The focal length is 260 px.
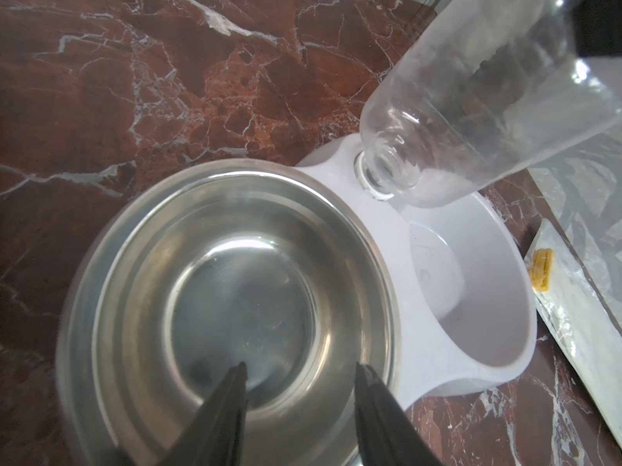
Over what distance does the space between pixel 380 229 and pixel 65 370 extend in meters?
0.144

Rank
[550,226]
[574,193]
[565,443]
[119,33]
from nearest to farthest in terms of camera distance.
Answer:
1. [119,33]
2. [565,443]
3. [550,226]
4. [574,193]

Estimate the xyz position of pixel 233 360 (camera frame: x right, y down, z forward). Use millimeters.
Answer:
(-39, 60, 130)

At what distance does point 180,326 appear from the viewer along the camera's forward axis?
121 millimetres

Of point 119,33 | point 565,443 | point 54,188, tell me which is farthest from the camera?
point 565,443

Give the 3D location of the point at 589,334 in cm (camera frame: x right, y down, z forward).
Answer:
(32.7, 11.2, 32.5)

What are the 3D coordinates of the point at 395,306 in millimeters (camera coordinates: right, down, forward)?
(42, 34, 133)

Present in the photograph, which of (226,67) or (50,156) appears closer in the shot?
(50,156)

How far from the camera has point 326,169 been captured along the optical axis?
0.149 m

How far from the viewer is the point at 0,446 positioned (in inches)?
3.63

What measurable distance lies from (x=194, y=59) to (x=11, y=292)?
173 millimetres

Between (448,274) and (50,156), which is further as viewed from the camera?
(448,274)

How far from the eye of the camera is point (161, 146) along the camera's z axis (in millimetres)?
158

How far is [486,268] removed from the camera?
0.760ft

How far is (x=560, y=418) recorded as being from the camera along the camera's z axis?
26.4 cm

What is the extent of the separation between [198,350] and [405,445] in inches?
3.84

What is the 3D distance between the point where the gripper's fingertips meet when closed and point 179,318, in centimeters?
6.5

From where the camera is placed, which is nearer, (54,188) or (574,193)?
(54,188)

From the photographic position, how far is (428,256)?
0.763ft

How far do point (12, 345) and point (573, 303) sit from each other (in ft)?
1.605

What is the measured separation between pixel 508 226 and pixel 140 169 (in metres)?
0.398

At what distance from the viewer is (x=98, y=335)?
0.081 meters

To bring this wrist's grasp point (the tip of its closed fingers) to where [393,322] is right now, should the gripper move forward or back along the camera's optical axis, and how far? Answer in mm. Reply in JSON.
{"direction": "forward", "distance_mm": 34}

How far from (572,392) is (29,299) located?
45.5cm

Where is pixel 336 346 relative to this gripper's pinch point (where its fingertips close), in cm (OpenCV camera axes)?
(1.8, 0.8, 4.8)

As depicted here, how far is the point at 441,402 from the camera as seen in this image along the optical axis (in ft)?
0.656

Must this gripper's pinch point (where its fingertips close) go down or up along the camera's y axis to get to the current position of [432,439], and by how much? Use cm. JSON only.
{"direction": "down", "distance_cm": 8.4}
